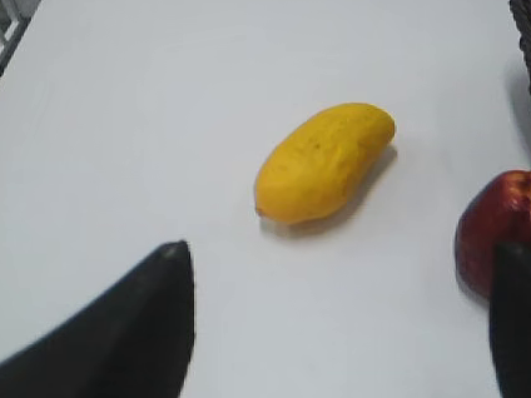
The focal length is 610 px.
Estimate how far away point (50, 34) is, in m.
0.63
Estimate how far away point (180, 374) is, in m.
0.11
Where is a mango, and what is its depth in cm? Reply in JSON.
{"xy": [314, 172], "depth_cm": 41.7}
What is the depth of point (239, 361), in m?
0.38
